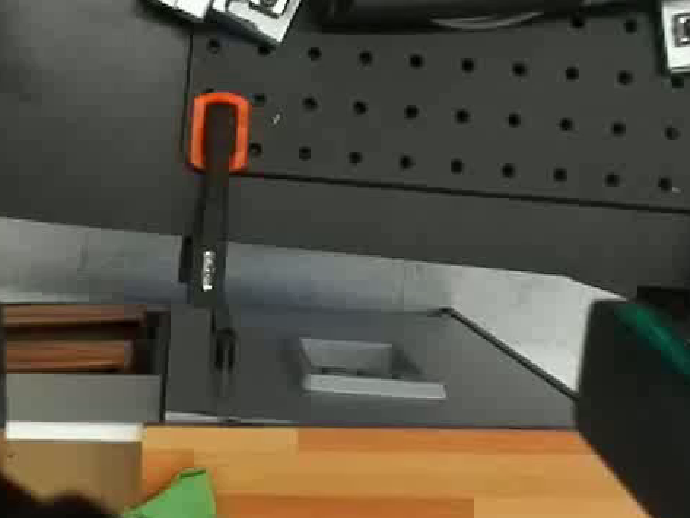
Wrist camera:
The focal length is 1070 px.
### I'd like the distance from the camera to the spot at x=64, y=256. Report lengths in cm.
~136.4 cm.

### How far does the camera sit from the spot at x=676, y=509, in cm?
~14.8 cm.

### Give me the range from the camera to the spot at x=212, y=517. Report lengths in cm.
~73.7 cm.

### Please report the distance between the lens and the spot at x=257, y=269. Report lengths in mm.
~1404 mm.

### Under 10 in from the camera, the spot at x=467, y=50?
No.

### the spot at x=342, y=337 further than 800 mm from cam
Yes.

